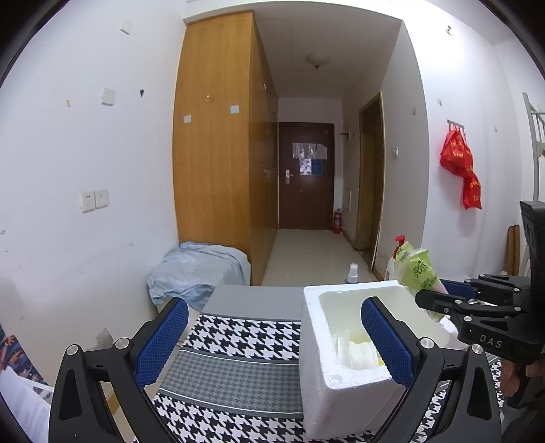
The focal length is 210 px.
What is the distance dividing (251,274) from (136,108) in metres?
1.403

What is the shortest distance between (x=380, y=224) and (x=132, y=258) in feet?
7.313

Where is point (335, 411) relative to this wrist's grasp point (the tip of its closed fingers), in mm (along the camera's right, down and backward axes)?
(58, 130, -11)

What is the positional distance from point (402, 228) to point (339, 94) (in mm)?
2772

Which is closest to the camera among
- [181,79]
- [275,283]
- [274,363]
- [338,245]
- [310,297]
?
[310,297]

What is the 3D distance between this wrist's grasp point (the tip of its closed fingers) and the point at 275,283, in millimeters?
2002

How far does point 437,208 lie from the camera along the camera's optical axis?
46.14 inches

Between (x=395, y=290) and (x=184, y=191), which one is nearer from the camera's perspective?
(x=395, y=290)

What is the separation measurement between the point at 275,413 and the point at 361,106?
312.0 cm

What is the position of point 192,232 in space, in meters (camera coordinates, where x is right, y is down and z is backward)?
(-0.620, -0.034, -1.512)

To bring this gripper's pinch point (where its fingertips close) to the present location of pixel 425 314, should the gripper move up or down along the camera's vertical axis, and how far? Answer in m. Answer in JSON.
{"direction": "down", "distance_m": 0.067}

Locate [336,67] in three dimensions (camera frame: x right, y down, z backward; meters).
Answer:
(0.807, -2.190, -1.966)

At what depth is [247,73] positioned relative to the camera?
1.129 metres

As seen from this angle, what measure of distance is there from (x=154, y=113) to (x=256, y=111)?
0.817 metres

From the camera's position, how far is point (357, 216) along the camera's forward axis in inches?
109.23

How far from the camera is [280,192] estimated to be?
3852 mm

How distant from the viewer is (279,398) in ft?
0.842

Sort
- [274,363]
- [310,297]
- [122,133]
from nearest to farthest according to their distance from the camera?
[310,297], [274,363], [122,133]

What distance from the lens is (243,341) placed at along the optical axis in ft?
1.273

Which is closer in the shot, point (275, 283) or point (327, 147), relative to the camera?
point (275, 283)

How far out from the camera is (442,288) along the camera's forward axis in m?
0.145

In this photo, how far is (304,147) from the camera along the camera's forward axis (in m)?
3.576

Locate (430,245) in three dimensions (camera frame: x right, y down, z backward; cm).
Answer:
(117.0, 6.6, -125.6)

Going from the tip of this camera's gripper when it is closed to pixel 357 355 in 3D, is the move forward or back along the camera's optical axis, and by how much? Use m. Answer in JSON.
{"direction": "forward", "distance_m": 0.138}

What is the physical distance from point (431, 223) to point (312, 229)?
282.0cm

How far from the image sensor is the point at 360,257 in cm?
265.3

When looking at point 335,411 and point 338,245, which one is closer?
point 335,411
